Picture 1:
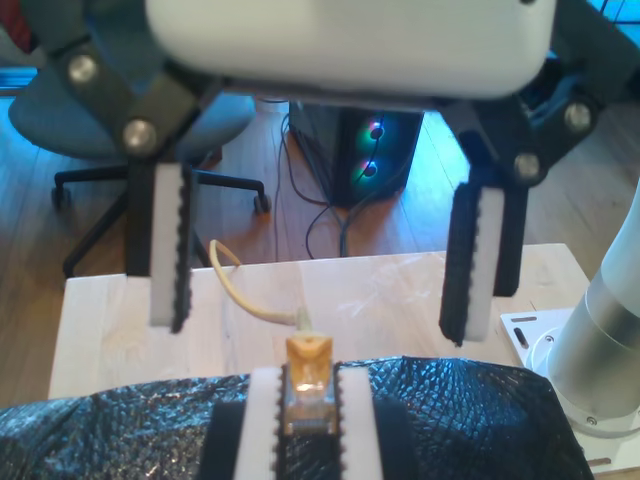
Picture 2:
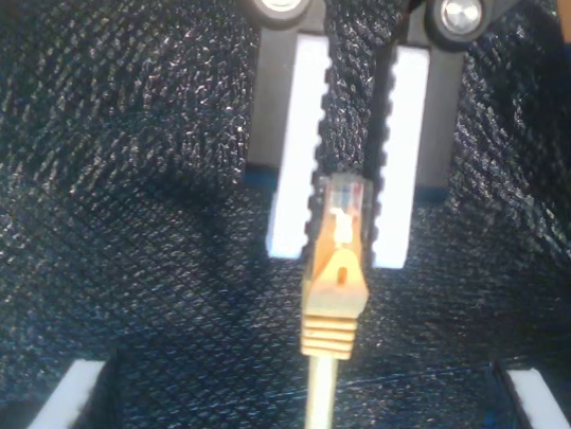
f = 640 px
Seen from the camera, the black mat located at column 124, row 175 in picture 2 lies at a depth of 47.5 centimeters.
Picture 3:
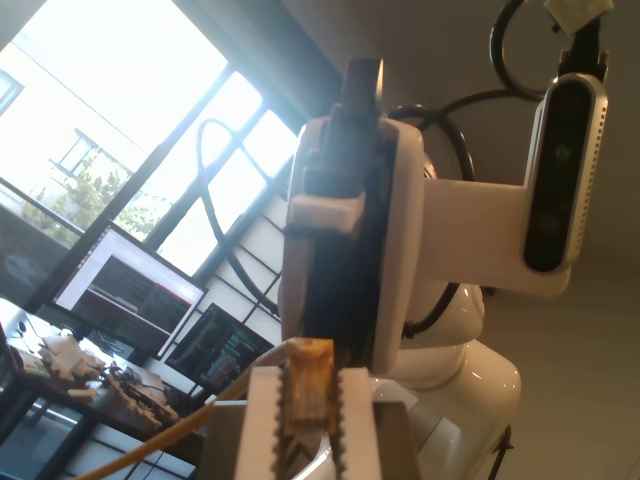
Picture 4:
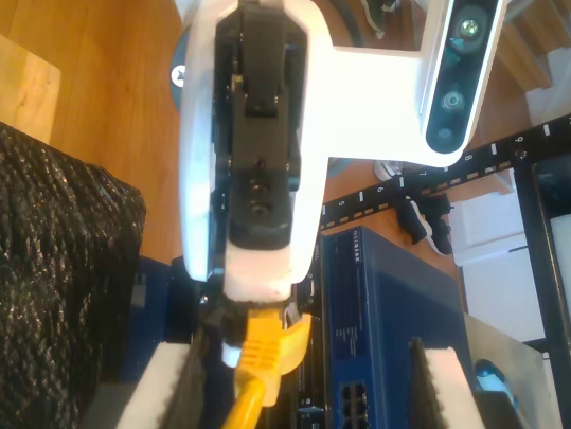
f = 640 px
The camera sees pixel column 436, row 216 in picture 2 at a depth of 47.9 centimeters.
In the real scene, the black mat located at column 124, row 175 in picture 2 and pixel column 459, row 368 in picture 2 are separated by 27.5 centimeters, point to point.
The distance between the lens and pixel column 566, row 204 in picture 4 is 53.9 centimeters.
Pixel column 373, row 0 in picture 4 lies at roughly 407.3 centimeters from the camera.
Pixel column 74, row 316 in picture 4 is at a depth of 58.8 centimeters.
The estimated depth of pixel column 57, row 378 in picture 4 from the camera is 56.2 centimeters.
